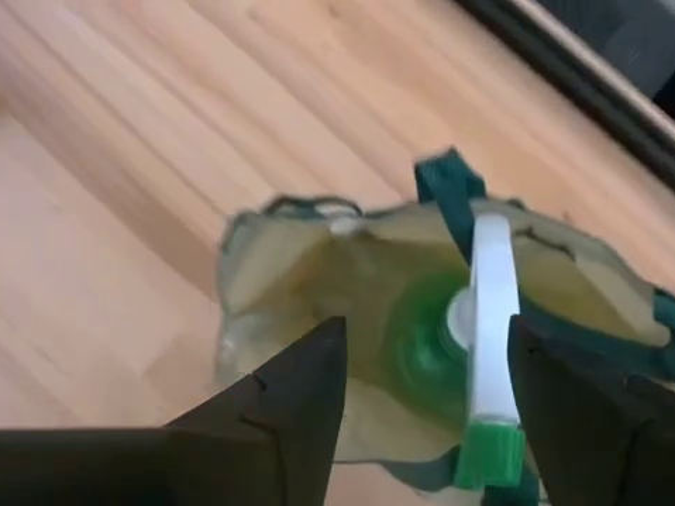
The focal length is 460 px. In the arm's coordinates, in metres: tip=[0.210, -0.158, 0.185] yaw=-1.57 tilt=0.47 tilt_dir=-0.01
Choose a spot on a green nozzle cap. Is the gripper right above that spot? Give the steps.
Green nozzle cap: at (493, 436)
Where the gripper would land: (402, 316)
Offset right in the image: about 0.019 m
Offset up in the image: about -0.029 m
Image right, in the arm's axes = (cos(yaw), sin(yaw)) = (cos(-1.57), sin(-1.57)) = (0.001, -1.000)
Image up, in the arm's axes = (-sin(yaw), cos(yaw)) = (1.000, 0.001)
Move = offset right * image right + offset up * image up = 0.019 * (0.001, -1.000) + (-0.029) * (1.000, 0.001) = (-0.029, -0.019) m
New position = tip + move = (0.210, -0.158) + (-0.029, -0.019) = (0.181, -0.177) m
Length of the move = sqrt((-0.029)^2 + (-0.019)^2) = 0.035 m
Lined up (within 0.02 m)? 0.035 >= 0.02, so no
